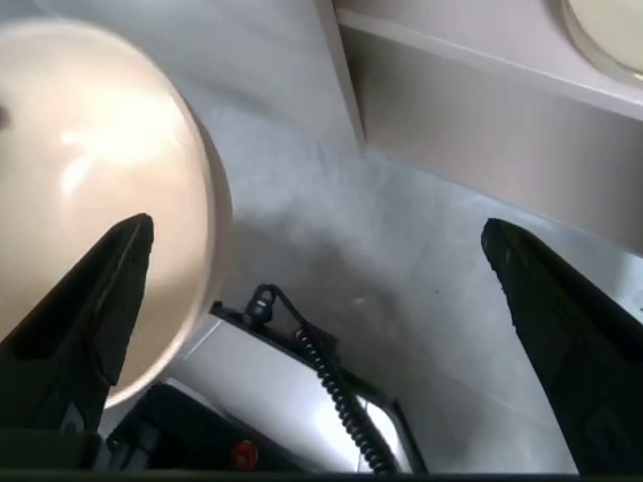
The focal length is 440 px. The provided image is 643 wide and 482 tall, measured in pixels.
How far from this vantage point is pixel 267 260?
723mm

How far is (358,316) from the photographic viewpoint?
687 mm

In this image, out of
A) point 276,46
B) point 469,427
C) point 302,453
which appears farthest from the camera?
point 469,427

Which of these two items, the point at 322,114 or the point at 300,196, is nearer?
the point at 322,114

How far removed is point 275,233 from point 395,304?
225mm

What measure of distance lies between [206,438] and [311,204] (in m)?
0.39

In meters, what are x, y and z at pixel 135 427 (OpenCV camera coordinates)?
(-0.220, 0.221, 0.498)

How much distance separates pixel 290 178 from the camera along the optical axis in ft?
2.38

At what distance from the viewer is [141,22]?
0.38 meters

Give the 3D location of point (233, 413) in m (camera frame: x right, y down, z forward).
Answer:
(-0.097, 0.188, 0.469)

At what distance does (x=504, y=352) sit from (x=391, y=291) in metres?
0.18

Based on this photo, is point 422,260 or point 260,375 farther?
point 422,260

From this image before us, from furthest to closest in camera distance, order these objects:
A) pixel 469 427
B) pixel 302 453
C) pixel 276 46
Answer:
pixel 469 427
pixel 302 453
pixel 276 46

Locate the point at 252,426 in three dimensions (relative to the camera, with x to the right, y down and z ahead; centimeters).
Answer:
(-7.5, 19.9, 46.3)

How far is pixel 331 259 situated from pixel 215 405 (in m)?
0.31

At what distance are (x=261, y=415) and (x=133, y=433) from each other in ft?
0.55

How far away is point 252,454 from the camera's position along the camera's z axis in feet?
1.51

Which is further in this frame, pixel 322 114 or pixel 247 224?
pixel 247 224

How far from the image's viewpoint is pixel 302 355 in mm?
457

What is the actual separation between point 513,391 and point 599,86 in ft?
1.62

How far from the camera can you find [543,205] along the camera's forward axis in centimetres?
54.6

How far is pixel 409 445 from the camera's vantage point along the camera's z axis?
44.6cm

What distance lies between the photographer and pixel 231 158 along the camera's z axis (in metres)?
0.75
